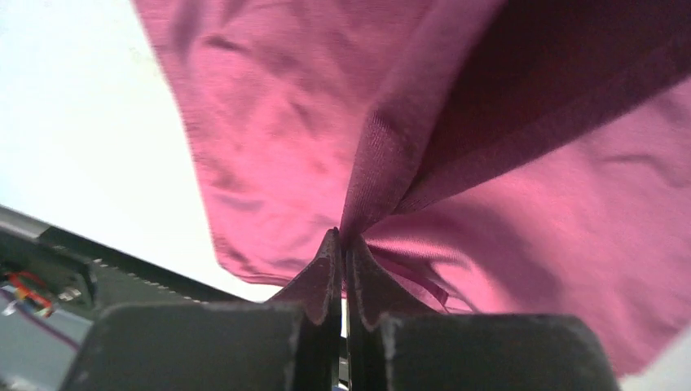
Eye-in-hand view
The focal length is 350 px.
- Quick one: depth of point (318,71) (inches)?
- Approximately 6 inches.
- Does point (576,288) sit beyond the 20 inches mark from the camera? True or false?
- False
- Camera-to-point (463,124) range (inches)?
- It's roughly 6 inches from the lens.
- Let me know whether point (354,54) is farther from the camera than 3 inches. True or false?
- True
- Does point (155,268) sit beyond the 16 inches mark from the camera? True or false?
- False
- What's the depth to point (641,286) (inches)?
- Its depth is about 7 inches.
